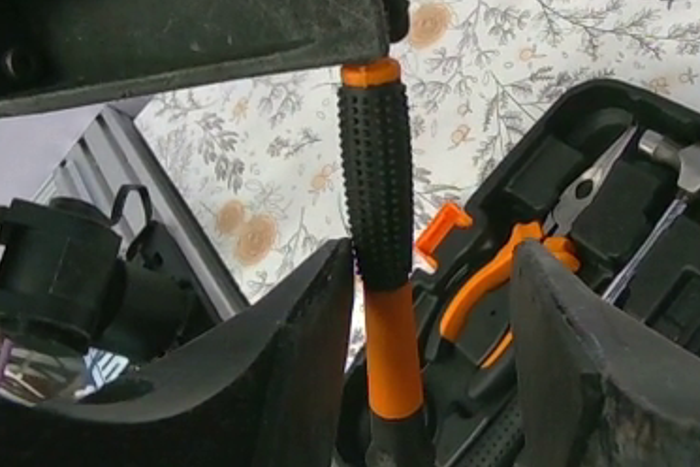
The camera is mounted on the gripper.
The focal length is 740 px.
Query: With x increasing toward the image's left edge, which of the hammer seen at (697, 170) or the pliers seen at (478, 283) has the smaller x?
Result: the hammer
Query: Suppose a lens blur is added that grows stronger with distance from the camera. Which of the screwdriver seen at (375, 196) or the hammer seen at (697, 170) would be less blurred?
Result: the screwdriver
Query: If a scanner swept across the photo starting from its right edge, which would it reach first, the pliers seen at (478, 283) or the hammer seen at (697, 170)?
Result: the hammer
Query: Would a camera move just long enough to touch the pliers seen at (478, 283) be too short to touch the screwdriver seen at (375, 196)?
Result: no
